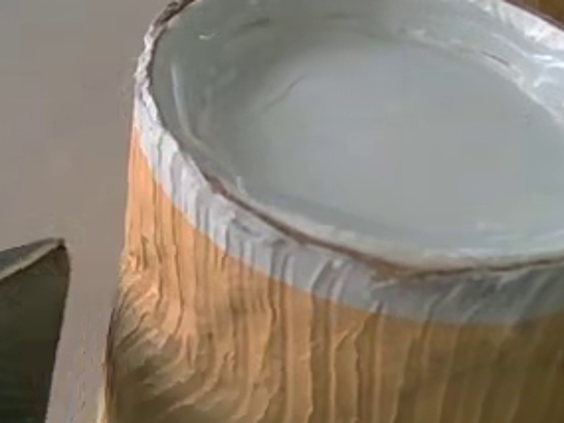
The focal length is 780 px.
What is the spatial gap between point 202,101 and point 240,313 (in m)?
0.02

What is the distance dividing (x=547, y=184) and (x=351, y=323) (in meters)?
0.03

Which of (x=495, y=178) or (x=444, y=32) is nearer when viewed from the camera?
(x=495, y=178)

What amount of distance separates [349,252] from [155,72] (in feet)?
0.10

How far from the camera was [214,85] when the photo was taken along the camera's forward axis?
85 millimetres

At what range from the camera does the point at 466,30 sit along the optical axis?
0.326ft

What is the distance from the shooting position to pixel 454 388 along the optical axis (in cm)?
6.7

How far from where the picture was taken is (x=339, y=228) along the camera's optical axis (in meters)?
0.07

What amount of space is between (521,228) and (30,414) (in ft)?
0.18

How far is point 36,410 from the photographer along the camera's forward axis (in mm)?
88

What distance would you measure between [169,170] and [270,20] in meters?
0.03

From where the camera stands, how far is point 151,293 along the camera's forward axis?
0.08 meters

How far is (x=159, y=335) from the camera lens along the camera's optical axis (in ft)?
0.26

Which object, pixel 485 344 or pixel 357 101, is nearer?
pixel 485 344

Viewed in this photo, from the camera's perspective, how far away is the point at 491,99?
9.1 centimetres

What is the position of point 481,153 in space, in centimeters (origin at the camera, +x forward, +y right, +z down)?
(8.1, 2.1, -0.6)

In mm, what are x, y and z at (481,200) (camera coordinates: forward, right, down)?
(73, 19, -1)

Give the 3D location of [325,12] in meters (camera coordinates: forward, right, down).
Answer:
(0.101, 0.006, -0.026)

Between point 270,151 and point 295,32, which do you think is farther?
point 295,32

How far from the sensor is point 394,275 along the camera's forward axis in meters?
0.06
